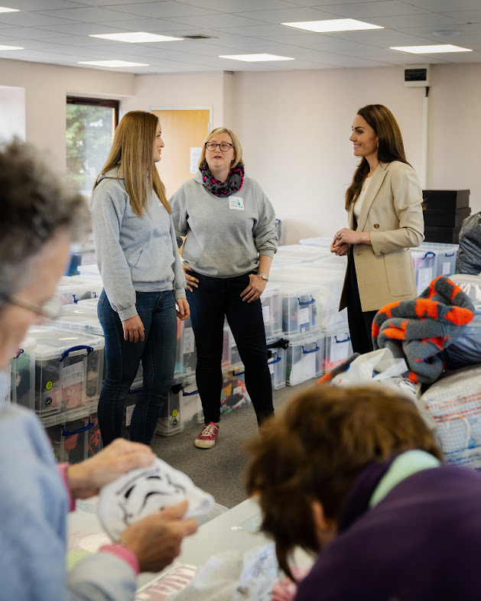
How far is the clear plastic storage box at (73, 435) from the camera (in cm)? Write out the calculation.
Edges: (53, 447), (100, 433)
True size ≈ 21.4 cm
Size in pixels = √((100 - 53)² + (447 - 433)²) = 49 px
Focal length ≈ 710 px
Distance = focal length × true size / size in pixels = 710 × 21.4 / 49 = 310.1 cm
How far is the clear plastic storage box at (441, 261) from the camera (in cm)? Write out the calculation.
Edges: (419, 247), (458, 247)
True size ≈ 31.5 cm
Size in pixels = 458 - 419 = 39 px
Distance = focal length × true size / size in pixels = 710 × 31.5 / 39 = 573.5 cm
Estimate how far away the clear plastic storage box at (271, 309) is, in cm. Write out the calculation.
Edges: (269, 285), (275, 338)
True size ≈ 31.8 cm
Size in pixels = √((275 - 269)² + (338 - 285)²) = 53 px
Distance = focal length × true size / size in pixels = 710 × 31.8 / 53 = 426.0 cm
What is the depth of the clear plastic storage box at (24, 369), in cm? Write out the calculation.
Edges: (27, 337), (25, 407)
True size ≈ 28.4 cm
Size in pixels = √((27 - 25)² + (407 - 337)²) = 70 px
Distance = focal length × true size / size in pixels = 710 × 28.4 / 70 = 288.1 cm
